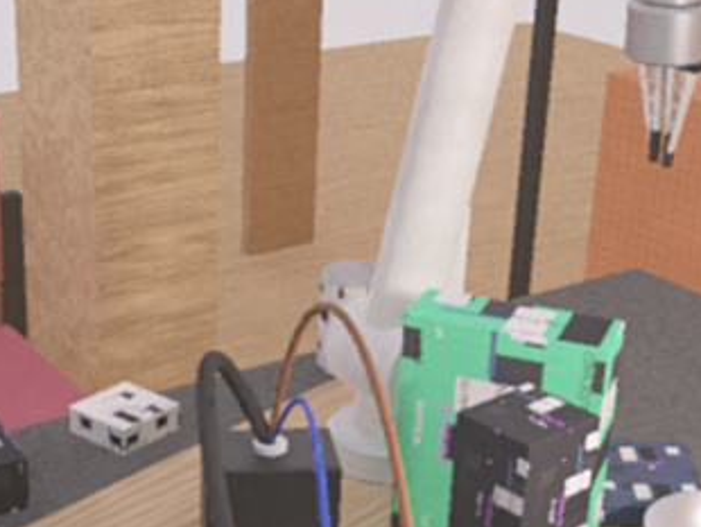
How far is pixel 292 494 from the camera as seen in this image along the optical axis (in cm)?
108.1

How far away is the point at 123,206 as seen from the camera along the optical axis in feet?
8.216

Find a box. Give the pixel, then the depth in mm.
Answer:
(521,516), 1035 mm

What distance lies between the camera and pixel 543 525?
3.465 ft

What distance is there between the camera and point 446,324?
117.2 cm

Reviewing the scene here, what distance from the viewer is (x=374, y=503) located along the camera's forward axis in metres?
1.330

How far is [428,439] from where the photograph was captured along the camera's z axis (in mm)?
1210

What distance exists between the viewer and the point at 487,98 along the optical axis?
130.0 centimetres

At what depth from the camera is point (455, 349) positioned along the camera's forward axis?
117.6cm

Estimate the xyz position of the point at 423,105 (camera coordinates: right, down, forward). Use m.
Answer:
(0.062, -0.135, 1.304)
